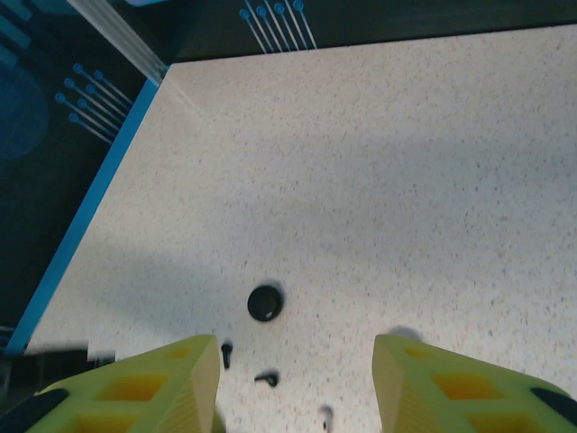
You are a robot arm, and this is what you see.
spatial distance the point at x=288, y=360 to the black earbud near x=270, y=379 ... 3 cm
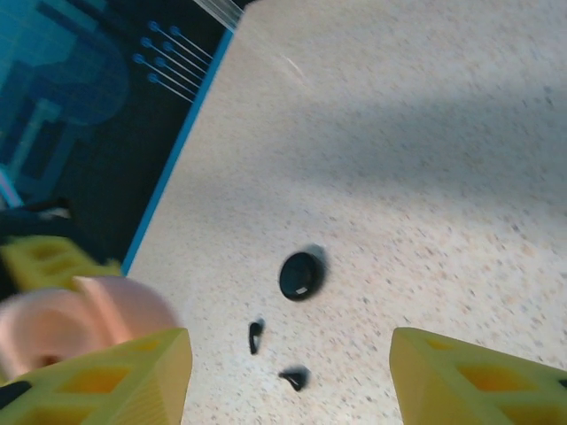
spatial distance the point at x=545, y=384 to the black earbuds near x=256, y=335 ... 33 cm
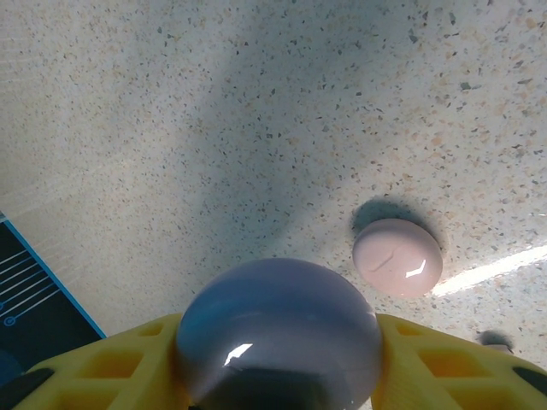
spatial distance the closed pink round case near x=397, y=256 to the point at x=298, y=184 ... 8 cm
